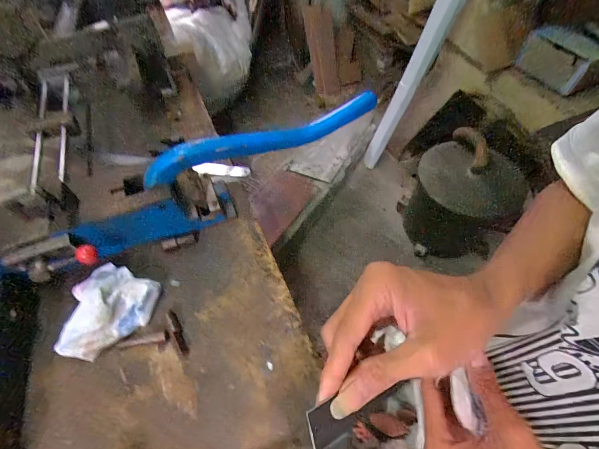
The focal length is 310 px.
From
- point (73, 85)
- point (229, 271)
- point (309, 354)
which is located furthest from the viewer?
point (73, 85)

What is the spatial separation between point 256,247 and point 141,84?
574 millimetres

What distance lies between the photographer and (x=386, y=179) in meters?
1.867

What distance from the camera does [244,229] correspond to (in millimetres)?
639

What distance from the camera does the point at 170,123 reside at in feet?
2.821

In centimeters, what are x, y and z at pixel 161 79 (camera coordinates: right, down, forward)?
(-37.8, -39.9, 85.7)

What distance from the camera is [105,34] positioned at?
0.770 metres

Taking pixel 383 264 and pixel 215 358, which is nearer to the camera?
pixel 383 264

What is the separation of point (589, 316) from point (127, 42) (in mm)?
1002

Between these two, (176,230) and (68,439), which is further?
(176,230)

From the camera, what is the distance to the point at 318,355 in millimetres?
498

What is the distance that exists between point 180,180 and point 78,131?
13.95 inches

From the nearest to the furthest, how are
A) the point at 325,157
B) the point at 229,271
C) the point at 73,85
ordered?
the point at 229,271
the point at 73,85
the point at 325,157

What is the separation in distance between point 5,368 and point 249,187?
512 millimetres

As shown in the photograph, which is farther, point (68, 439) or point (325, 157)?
point (325, 157)

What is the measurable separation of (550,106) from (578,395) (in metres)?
1.063

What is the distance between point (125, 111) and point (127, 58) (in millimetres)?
131

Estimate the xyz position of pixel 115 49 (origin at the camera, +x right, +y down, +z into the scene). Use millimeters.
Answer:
(-458, -435, 779)

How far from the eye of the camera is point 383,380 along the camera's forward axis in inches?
7.59

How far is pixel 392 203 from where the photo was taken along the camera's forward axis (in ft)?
6.072

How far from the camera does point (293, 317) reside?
0.537 metres

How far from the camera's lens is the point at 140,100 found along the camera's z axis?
0.831m

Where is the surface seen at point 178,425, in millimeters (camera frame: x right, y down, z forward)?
(-175, 292, 453)
